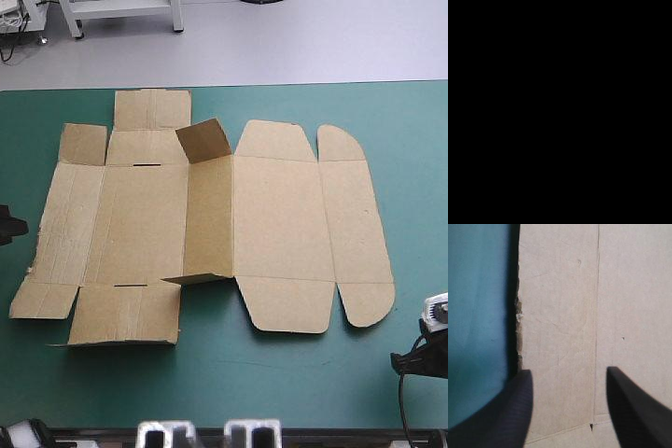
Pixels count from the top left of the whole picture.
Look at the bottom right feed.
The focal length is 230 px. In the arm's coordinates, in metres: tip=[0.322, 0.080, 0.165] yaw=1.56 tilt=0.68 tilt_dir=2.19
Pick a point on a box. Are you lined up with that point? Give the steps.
Box: pixel (606, 317)
Spot straight below the gripper: (507, 364)
Error right in the picture ≈ 0.120 m
Error up in the picture ≈ 0.041 m
Picture right, in the arm's axes = (cos(yaw), sin(yaw)) = (cos(1.56), sin(1.56)) = (0.011, 1.000)
Picture up, in the arm's axes = (-sin(yaw), cos(yaw)) = (-1.000, 0.011)
Move = error right * picture right + error up * picture up = 0.120 * (0.011, 1.000) + 0.041 * (-1.000, 0.011) = (-0.040, 0.120) m
New position = tip + move = (0.322, 0.080) + (-0.040, 0.120) = (0.282, 0.200) m
Length of the move = sqrt((-0.040)^2 + 0.120^2) = 0.126 m
Lined up (within 0.02 m)? 0.126 >= 0.02, so no
